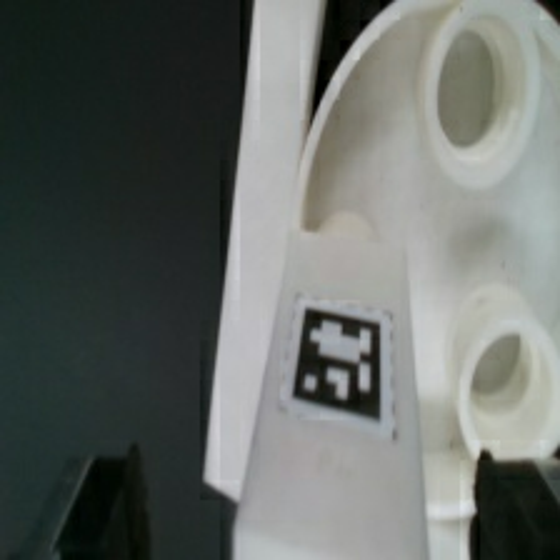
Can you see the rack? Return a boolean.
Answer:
False
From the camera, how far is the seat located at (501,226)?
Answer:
0.147 m, roughly.
